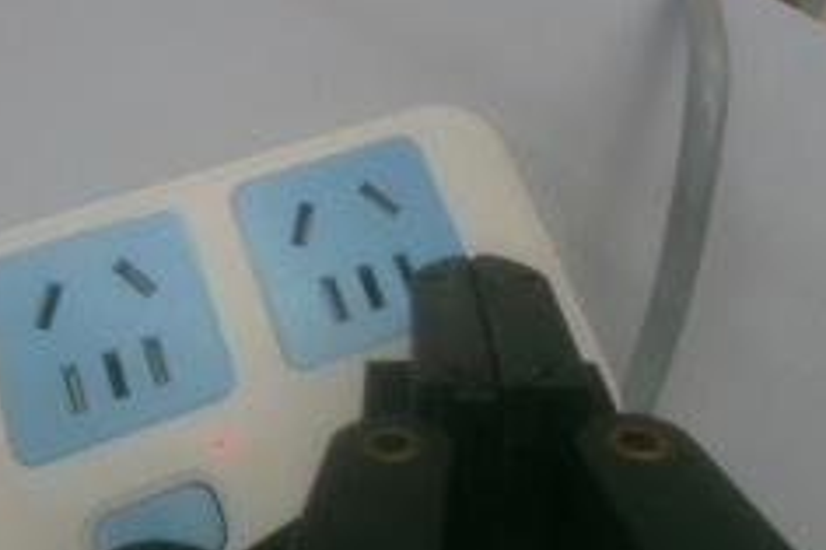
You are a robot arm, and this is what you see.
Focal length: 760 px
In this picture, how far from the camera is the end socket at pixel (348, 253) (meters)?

About 0.126 meters.

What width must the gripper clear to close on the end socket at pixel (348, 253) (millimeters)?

It measures about 35 millimeters.

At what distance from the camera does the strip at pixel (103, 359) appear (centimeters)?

Roughly 11.7 centimeters.

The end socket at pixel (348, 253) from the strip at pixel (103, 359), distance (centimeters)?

It's about 4.2 centimeters.

